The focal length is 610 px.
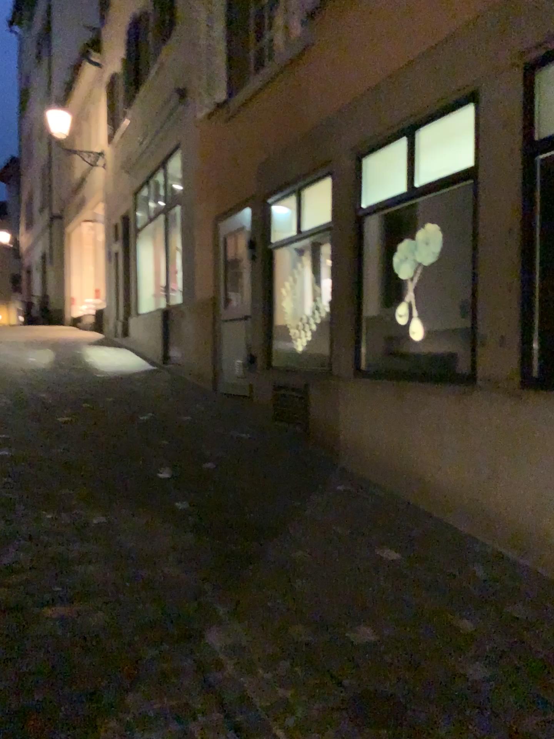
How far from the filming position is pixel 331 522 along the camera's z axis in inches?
133

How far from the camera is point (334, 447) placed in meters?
4.56

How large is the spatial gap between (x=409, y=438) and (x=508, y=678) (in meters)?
1.76

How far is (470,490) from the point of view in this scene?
325 centimetres

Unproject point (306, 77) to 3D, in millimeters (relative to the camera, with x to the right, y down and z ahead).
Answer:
(237, -2234, 4801)

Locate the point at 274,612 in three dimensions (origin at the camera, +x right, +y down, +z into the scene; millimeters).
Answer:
(-7, 1004, 2441)

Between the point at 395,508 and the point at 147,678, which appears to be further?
the point at 395,508

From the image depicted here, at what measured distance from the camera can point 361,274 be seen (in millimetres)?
4445

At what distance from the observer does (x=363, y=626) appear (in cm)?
236

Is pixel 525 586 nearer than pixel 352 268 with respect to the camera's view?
Yes

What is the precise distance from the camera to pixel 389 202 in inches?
159

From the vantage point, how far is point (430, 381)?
360 cm

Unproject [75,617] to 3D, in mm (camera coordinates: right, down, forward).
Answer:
(-753, 961, 2285)

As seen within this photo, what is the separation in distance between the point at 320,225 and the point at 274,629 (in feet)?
10.7

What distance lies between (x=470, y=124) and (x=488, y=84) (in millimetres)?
232

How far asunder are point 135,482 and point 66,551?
41.8 inches

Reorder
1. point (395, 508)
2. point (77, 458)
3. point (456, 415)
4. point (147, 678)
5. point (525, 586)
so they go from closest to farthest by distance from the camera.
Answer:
1. point (147, 678)
2. point (525, 586)
3. point (456, 415)
4. point (395, 508)
5. point (77, 458)

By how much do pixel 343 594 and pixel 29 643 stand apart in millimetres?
1242

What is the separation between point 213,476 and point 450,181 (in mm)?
2360

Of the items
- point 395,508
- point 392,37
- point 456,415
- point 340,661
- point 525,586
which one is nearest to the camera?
point 340,661

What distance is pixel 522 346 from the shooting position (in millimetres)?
2967

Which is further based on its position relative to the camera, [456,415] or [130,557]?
[456,415]

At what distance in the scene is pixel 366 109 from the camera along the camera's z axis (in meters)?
4.17
